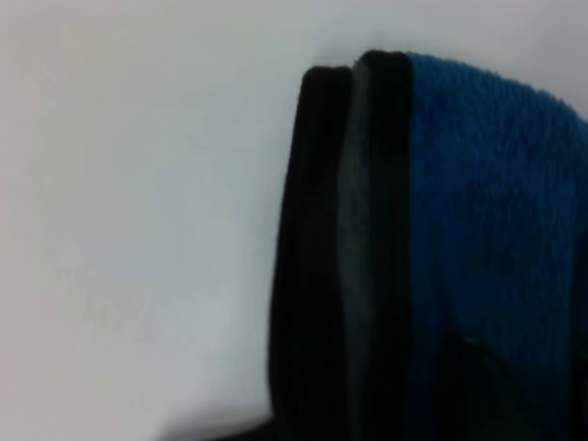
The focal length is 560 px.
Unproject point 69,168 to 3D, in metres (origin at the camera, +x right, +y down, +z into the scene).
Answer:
(-0.045, -0.012, 0.116)

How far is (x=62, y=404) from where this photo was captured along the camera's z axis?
4.62 inches

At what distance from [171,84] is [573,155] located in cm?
8.2

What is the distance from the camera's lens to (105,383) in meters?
0.117

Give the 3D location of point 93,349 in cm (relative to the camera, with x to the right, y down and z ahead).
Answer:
(-4.0, 2.6, 11.6)

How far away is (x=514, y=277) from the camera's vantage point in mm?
110

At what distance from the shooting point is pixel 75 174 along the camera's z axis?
0.116m

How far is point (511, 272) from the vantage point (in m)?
0.110

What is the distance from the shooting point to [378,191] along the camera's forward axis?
4.31 inches

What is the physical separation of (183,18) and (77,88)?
0.085ft

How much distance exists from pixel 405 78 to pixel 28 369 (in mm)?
97

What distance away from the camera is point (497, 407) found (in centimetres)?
9.2

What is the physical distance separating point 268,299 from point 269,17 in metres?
0.059

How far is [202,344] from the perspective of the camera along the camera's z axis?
116 millimetres

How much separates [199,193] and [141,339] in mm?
33

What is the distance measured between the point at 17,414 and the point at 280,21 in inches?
3.84

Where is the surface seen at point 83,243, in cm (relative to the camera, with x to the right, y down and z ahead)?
(-4.2, 0.4, 11.6)

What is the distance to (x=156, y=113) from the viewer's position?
116 millimetres
